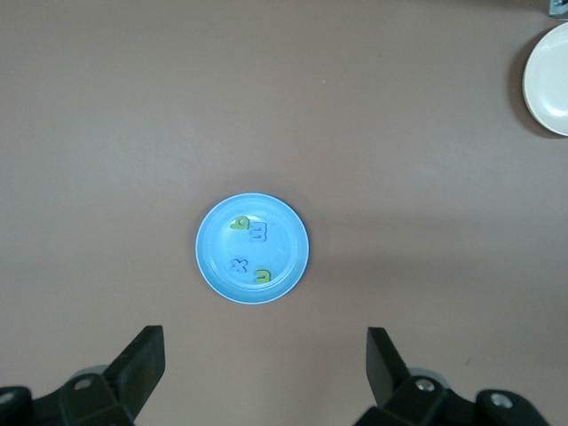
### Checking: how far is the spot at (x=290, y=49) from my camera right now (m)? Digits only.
0.607

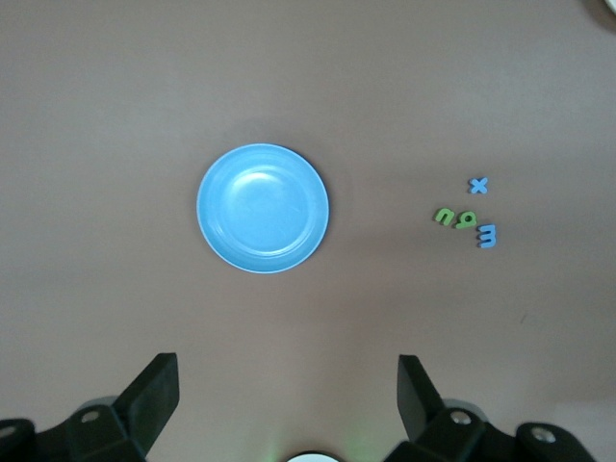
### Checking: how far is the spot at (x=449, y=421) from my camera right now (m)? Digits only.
0.103

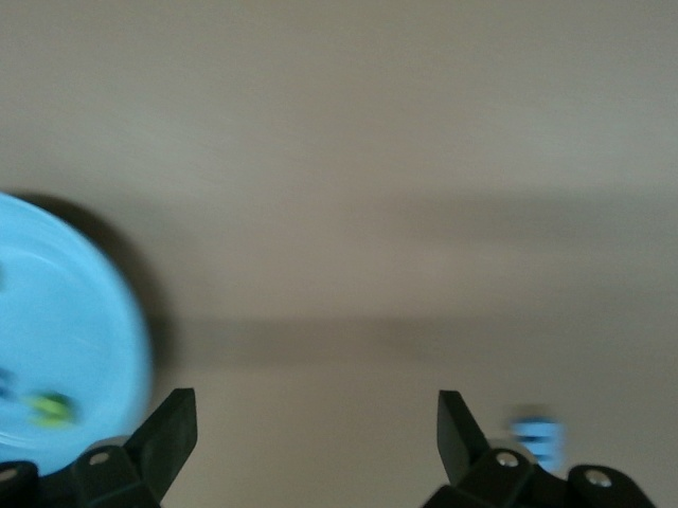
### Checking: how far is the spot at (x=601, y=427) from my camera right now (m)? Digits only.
0.275

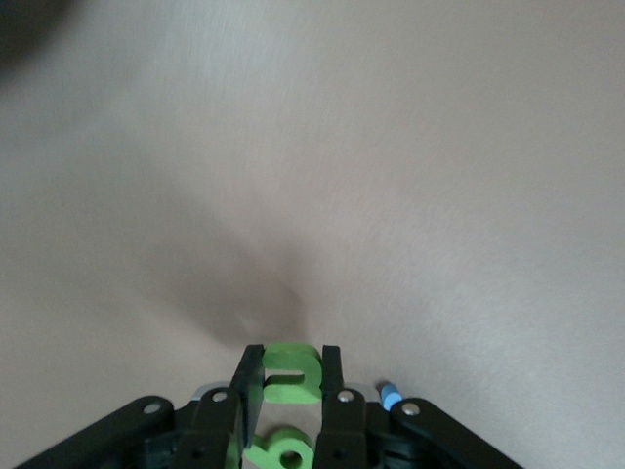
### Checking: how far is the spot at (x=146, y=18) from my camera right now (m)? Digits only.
0.155

